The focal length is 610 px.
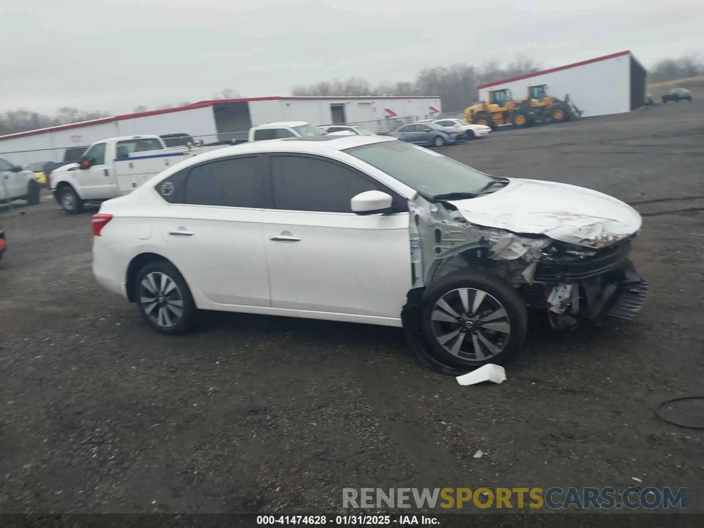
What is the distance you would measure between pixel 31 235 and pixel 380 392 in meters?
12.1

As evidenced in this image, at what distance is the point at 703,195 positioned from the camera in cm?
1002

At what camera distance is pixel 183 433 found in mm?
4070

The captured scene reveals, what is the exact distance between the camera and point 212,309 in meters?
5.49

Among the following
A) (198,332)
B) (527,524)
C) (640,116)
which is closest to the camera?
(527,524)

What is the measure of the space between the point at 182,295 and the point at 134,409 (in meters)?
1.32

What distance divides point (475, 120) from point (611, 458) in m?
39.5

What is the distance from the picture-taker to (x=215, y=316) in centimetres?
628

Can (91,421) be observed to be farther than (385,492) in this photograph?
Yes

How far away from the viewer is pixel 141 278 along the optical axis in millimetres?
5723

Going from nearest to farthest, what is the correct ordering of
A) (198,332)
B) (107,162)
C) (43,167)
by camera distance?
(198,332) → (107,162) → (43,167)

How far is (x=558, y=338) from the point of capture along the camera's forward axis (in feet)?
16.1

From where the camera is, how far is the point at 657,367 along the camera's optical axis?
429 centimetres

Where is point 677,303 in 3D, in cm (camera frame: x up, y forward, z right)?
(-35, 543, 288)

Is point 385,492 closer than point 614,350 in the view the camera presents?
Yes

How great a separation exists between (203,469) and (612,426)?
2.45 m

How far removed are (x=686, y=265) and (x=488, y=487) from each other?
449 cm

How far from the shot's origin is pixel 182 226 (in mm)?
5445

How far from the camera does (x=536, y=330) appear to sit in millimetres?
5066

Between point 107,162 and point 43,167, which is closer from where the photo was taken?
point 107,162

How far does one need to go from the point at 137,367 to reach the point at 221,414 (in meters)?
1.33

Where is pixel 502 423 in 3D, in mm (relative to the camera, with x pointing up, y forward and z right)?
(-990, 3805, 933)

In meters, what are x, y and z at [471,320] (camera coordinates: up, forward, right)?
(-0.40, 4.37, 0.85)
